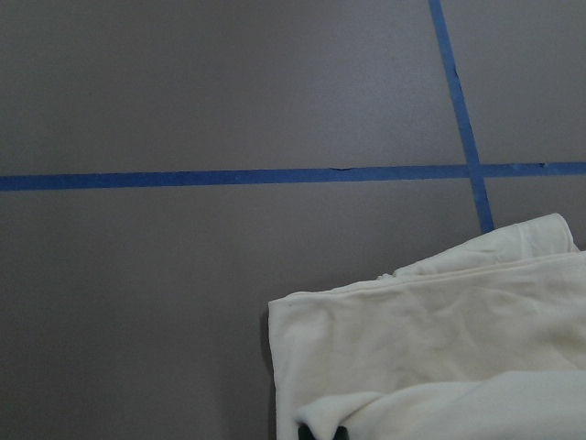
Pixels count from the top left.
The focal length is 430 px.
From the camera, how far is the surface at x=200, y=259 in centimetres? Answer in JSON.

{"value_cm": 26.5}

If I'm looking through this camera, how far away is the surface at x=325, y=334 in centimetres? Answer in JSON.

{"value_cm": 24.5}

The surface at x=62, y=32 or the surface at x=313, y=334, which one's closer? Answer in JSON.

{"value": "surface at x=313, y=334"}

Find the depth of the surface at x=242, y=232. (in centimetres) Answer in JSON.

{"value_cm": 27.3}

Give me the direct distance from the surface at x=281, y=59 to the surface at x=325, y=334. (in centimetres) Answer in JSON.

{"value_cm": 20.0}

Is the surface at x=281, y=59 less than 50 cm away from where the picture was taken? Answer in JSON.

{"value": true}

